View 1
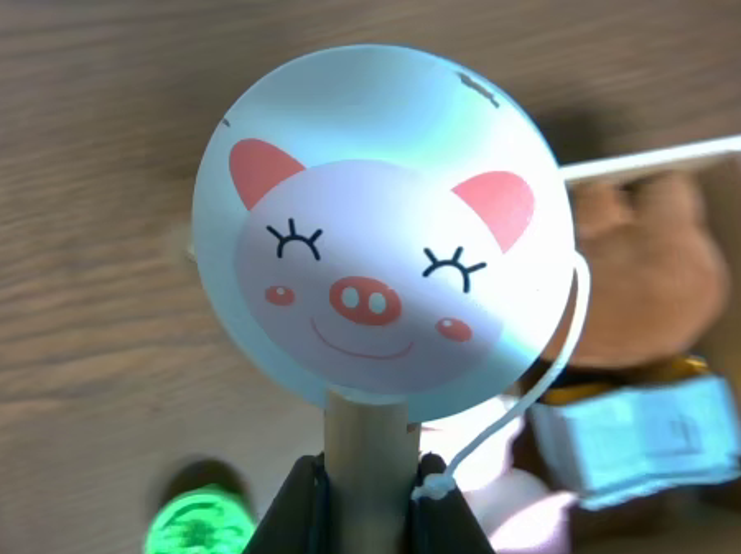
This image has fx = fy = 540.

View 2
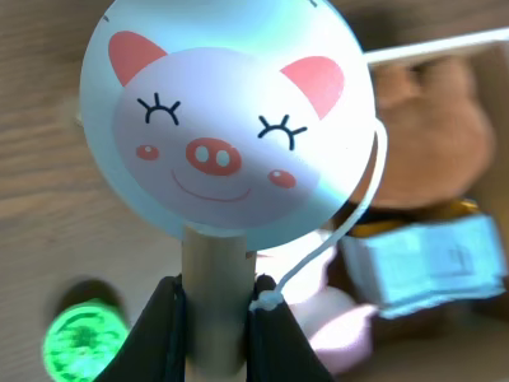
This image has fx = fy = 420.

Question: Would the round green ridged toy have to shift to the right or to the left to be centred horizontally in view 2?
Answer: Right

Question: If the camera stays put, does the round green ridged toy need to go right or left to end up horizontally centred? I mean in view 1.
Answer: Right

